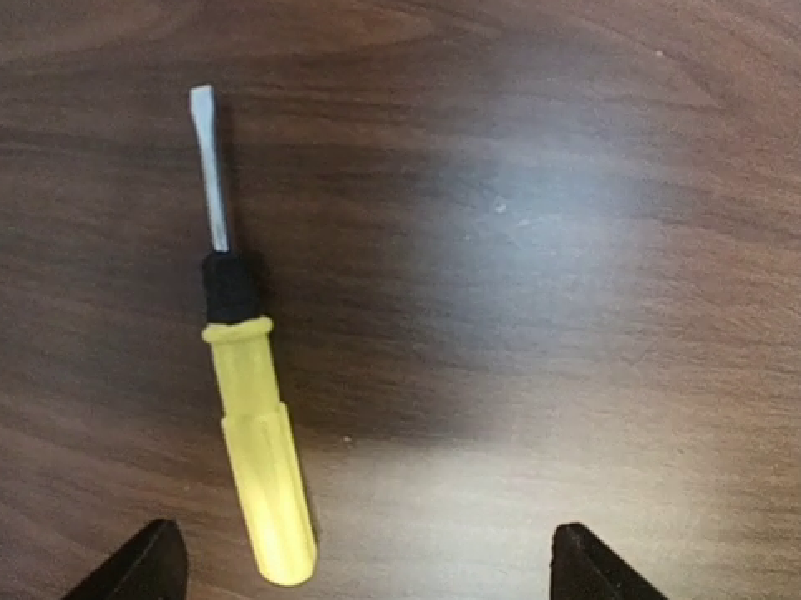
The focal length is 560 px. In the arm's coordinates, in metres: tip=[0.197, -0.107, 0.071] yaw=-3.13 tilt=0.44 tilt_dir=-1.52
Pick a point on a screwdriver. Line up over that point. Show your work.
Screwdriver: at (256, 425)
Where the gripper would land: (371, 449)
Offset right in the image ≈ -0.031 m
Offset up in the image ≈ 0.010 m
Image right, in the arm's axes = (cos(yaw), sin(yaw)) = (cos(-3.13), sin(-3.13)) = (-1.000, -0.012)
Image up, in the arm's axes = (-sin(yaw), cos(yaw)) = (0.012, -1.000)
Move = offset right × image right + offset up × image up = -0.031 × (-1.000, -0.012) + 0.010 × (0.012, -1.000) = (0.031, -0.010) m
New position = tip + move = (0.197, -0.107) + (0.031, -0.010) = (0.228, -0.117) m
Distance to move = √(0.031² + (-0.010)²) = 0.033 m
Lined up before the move (within 0.02 m)? 0.033 ≥ 0.02, so no
